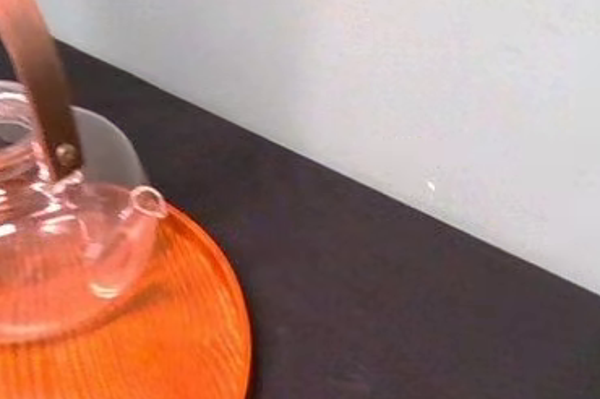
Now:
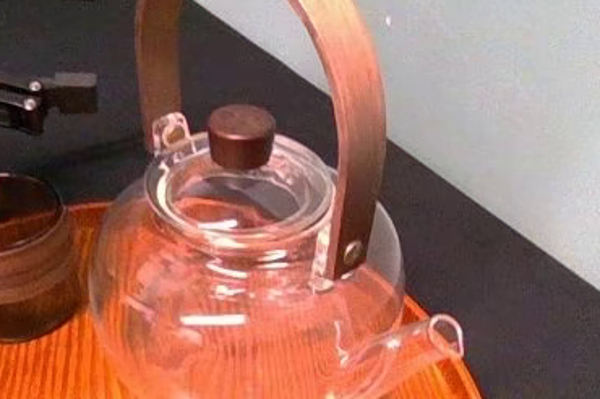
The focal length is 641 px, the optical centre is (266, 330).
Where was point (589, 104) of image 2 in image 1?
[293, 19]
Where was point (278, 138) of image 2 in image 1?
[2, 82]
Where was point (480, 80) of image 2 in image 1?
[215, 19]
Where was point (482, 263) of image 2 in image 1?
[246, 173]
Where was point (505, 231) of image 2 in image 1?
[265, 145]
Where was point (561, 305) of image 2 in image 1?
[312, 192]
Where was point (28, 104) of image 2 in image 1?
out of view
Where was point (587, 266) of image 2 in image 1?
[333, 159]
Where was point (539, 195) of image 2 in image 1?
[284, 108]
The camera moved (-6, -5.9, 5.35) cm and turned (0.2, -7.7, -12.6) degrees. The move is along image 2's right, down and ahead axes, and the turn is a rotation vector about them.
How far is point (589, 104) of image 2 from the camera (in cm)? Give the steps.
Same point in image 1: (293, 19)
Lens distortion: small
With the camera's turn undone = (293, 19) rotated by (-0.2, 7.7, 12.6) degrees = (448, 38)
Disparity in x = 448 - 589 = -141 px
Pixels from centre = 448 - 266 = 182 px
Depth = (focal length × move right - pixels from centre × move ahead) / disparity = (641 × (-6) - 182 × 5.35) / (-141) = (-3846 - 973.7) / (-141) = -4819.7 / (-141) = 34.2 cm
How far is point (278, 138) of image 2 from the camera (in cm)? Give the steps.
Same point in image 1: (2, 82)
Lens distortion: small
With the camera's turn undone = (2, 82) rotated by (-0.2, 7.7, 12.6) degrees = (154, 54)
Disparity in x = 154 - 278 = -124 px
Pixels from centre = 154 - 266 = -112 px
Depth = (focal length × move right - pixels from centre × move ahead) / disparity = (641 × (-6) - (-112) × 5.35) / (-124) = (-3846 - (-599.2)) / (-124) = -3246.8 / (-124) = 26.2 cm
